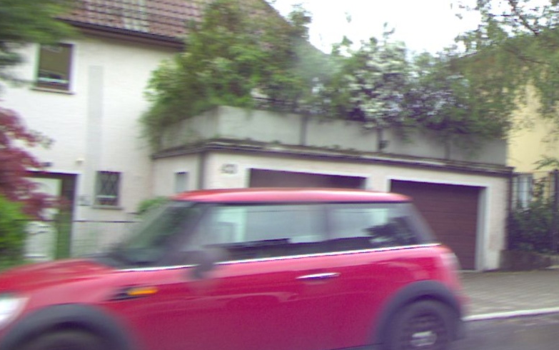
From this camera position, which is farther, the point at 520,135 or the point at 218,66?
the point at 520,135

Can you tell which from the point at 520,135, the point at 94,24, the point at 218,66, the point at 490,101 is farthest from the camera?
the point at 520,135

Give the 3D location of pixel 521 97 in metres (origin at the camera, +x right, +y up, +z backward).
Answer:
(6.43, 1.99, -17.94)

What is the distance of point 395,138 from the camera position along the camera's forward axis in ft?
47.4

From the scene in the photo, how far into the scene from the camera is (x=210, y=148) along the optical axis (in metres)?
13.2

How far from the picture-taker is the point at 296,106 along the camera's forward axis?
553 inches

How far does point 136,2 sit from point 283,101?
6.97 meters

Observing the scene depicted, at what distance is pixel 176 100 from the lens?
56.2ft

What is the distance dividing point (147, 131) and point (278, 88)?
633cm

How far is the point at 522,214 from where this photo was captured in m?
15.1

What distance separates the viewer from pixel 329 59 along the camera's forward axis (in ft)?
44.3

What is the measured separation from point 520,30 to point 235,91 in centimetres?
789

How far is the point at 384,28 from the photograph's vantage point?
14.0 meters

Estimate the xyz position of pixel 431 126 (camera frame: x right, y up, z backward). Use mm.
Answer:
(3219, 992, -14601)

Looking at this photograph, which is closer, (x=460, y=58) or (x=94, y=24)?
(x=460, y=58)

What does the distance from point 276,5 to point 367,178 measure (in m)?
3.71

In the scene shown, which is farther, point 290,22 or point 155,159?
point 155,159

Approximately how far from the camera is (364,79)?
540 inches

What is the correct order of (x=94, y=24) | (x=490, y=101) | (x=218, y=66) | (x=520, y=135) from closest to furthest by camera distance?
(x=218, y=66) < (x=490, y=101) < (x=94, y=24) < (x=520, y=135)

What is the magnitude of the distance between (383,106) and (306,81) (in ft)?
5.24

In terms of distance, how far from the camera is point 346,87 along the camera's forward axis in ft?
44.6

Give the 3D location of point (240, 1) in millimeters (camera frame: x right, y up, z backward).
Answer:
(-739, 3320, -14323)

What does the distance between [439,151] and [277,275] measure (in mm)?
10633
